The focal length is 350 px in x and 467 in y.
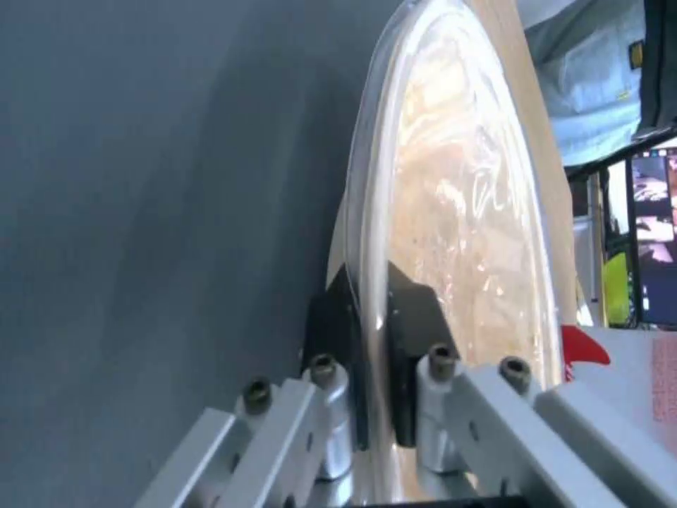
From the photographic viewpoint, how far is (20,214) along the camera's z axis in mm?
101

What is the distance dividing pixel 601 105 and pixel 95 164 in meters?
1.22

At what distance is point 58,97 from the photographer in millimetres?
109

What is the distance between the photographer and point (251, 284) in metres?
0.16

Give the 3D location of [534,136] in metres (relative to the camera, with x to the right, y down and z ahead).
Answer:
(0.366, -0.167, 0.636)

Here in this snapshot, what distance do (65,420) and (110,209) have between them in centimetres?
5.3

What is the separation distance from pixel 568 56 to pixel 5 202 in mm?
1254

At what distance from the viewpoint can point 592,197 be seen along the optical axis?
1446 millimetres

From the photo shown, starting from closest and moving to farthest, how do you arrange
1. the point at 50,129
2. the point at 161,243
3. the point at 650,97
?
the point at 50,129 → the point at 161,243 → the point at 650,97

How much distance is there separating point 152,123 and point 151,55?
0.065ft

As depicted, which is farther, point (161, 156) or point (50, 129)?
point (161, 156)

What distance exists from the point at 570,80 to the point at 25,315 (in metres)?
1.24

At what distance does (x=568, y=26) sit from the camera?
103.8cm

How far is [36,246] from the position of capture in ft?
0.34

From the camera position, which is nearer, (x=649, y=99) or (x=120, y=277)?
(x=120, y=277)

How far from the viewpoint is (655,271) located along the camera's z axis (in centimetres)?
141.1

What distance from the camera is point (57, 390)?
106 millimetres

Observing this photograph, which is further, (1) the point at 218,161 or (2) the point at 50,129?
(1) the point at 218,161

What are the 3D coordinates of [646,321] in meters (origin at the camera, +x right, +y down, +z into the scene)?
(1.265, 0.202, 1.395)

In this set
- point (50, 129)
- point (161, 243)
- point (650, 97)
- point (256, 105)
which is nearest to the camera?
point (50, 129)

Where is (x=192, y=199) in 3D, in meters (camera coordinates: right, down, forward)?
(-0.060, -0.017, 0.140)

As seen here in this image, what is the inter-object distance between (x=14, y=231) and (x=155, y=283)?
0.135 feet

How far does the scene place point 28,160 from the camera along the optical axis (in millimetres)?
103
